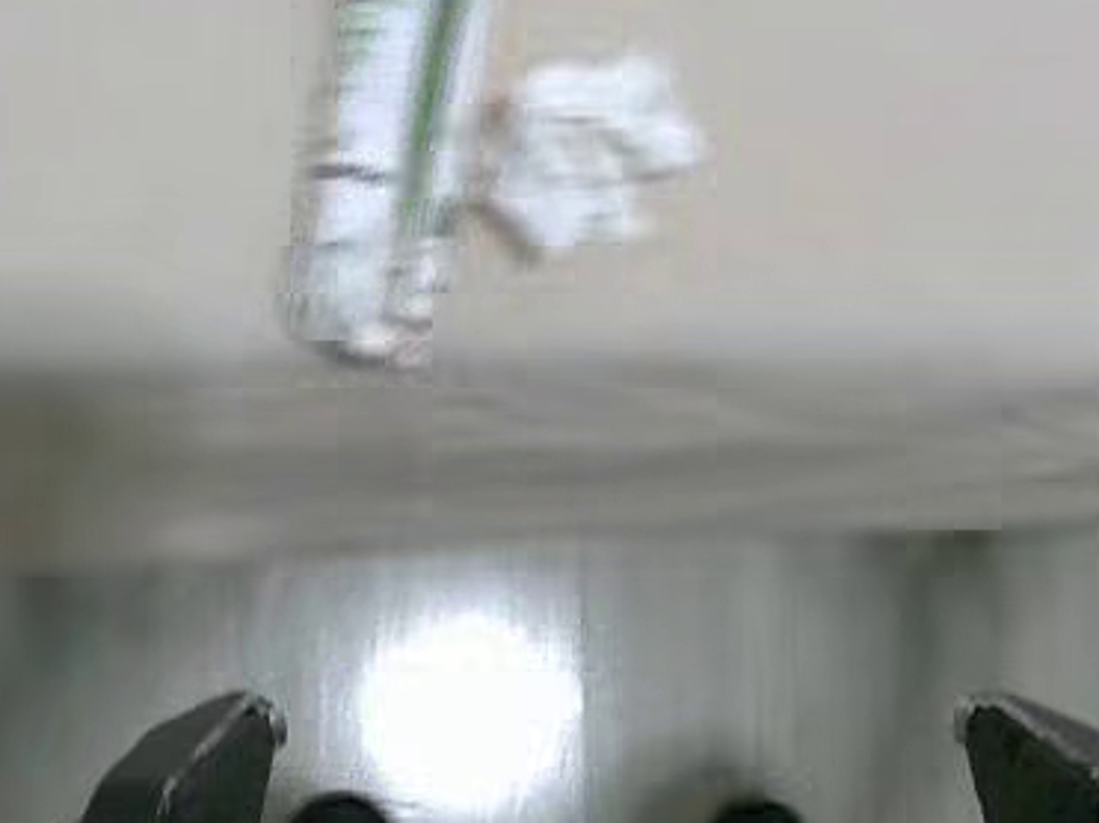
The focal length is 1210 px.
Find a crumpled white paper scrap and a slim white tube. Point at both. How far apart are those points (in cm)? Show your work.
Crumpled white paper scrap: pixel (588, 143), depth ≈ 27.5 cm
Slim white tube: pixel (395, 102), depth ≈ 27.1 cm
Offset in the image plane ≈ 4.4 cm
Depth offset = 27.5 - 27.1 = 0.4 cm
Straight-line distance = √(offset in the image plane² + depth offset²) = √(4.4² + 0.4²) = 4.4 cm
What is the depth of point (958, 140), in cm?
30.1
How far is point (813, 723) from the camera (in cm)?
74.5
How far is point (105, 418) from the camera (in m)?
0.30
